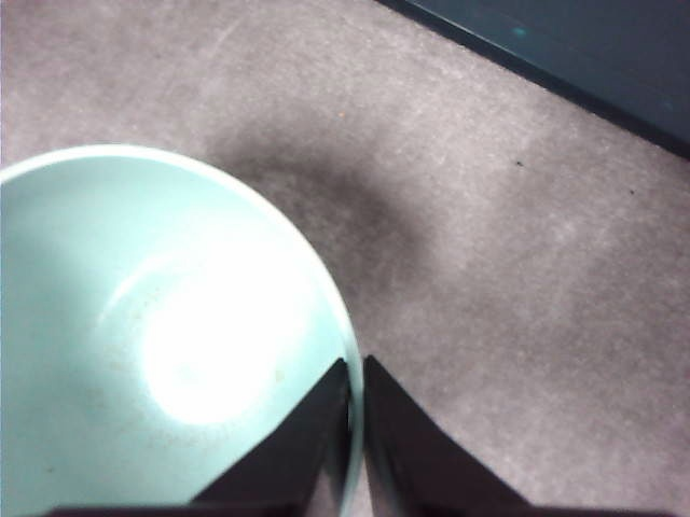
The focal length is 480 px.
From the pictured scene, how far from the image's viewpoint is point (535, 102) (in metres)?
0.15

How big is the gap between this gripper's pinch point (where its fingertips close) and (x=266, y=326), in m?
0.04

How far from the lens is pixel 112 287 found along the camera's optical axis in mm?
154

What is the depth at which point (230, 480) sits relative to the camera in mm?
72

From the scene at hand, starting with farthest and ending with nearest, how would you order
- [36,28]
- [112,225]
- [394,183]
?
[36,28], [394,183], [112,225]

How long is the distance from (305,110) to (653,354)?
13.3cm

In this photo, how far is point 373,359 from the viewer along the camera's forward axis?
0.387 ft

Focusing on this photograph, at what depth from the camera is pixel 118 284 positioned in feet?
0.51

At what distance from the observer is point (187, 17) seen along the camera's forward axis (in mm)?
171

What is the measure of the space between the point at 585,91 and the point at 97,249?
152mm

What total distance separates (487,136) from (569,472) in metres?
0.11

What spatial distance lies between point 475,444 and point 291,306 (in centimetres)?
7.1

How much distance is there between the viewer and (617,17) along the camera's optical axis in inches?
5.81

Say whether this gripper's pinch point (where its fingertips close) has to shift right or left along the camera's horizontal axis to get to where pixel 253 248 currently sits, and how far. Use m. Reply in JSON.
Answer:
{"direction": "left", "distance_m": 0.030}

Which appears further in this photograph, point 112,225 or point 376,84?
point 376,84

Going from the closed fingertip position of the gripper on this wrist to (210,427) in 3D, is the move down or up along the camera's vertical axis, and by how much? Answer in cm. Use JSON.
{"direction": "down", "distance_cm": 2.6}

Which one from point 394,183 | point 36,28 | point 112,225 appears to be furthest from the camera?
point 36,28

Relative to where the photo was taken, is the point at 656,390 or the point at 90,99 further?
the point at 90,99

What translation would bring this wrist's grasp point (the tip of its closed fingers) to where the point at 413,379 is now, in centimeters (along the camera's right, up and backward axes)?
(1.8, -1.0, -3.2)

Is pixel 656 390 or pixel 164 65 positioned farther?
pixel 164 65

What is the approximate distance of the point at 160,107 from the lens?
6.74 inches

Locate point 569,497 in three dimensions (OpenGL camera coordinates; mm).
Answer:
(65, -72, -147)

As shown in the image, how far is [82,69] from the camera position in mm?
176

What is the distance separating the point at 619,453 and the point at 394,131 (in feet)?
0.40

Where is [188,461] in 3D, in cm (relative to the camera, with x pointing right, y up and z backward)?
(-5.3, -6.6, -15.7)

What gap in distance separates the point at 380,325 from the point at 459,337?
0.03 metres

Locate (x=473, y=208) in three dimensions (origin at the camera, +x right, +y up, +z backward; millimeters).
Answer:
(38, 16, -155)
